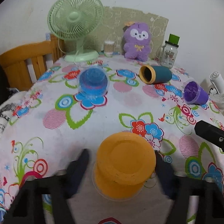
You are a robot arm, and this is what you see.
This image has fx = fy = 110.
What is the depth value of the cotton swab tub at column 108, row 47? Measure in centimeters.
52.3 cm

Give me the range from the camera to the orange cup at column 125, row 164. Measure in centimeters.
8.5 cm

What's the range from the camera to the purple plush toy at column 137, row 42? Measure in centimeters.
45.6 cm

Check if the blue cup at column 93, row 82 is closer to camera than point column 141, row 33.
yes

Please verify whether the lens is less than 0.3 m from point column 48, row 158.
yes

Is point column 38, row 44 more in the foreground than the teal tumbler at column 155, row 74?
no

